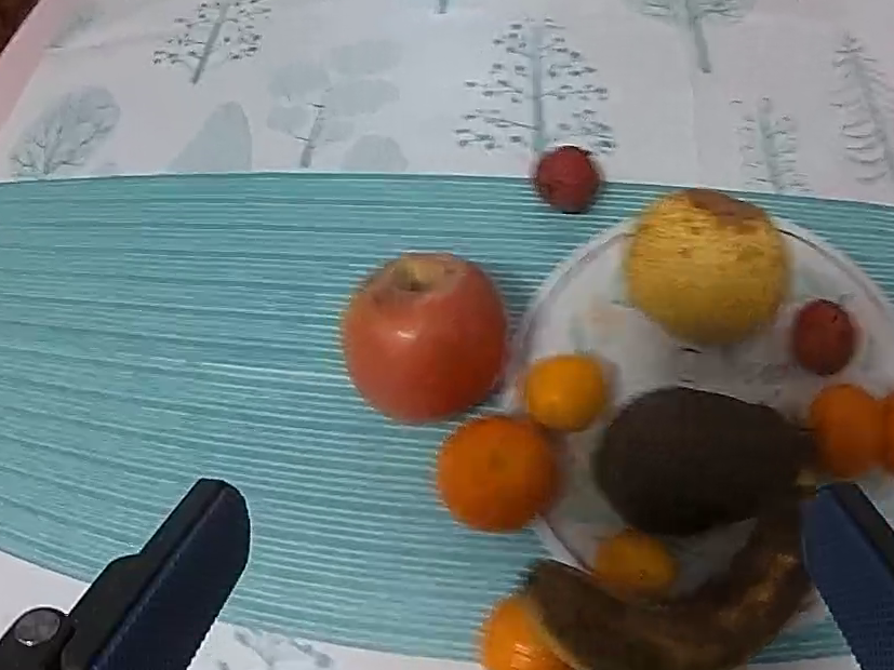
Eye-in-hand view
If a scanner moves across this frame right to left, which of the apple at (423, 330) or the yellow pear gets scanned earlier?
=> the yellow pear
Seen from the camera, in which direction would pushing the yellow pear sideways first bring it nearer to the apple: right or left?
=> left
